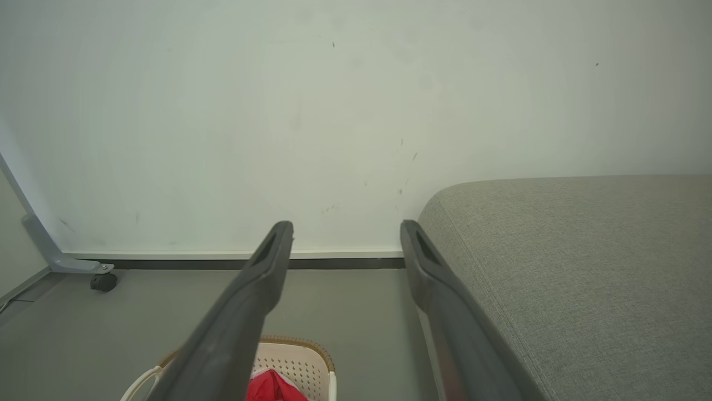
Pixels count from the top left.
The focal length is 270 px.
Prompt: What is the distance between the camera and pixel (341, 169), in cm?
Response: Approx. 67cm

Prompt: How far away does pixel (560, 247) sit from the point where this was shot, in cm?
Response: Approx. 32cm

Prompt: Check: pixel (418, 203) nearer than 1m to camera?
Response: Yes

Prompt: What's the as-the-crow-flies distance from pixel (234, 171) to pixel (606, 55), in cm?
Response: Approx. 87cm

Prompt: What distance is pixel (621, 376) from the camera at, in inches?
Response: Approx. 8in

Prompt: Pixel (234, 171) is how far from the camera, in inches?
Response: Approx. 27in

